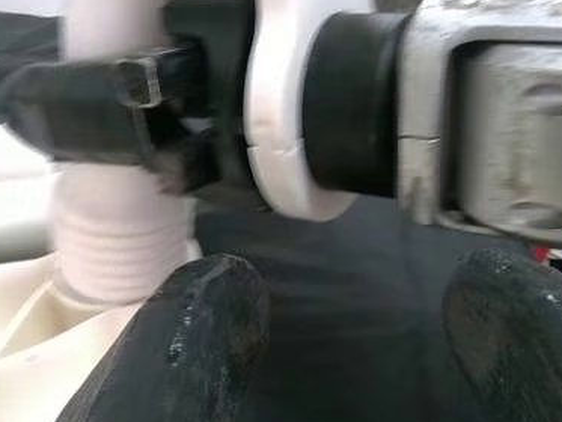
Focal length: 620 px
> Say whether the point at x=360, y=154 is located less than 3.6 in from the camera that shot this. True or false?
false
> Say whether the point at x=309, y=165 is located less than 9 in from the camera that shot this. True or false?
true
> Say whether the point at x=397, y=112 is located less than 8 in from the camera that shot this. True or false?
true
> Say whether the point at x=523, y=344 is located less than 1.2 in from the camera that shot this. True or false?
false
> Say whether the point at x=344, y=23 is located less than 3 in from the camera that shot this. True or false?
false
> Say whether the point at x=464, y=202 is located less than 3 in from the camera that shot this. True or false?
false
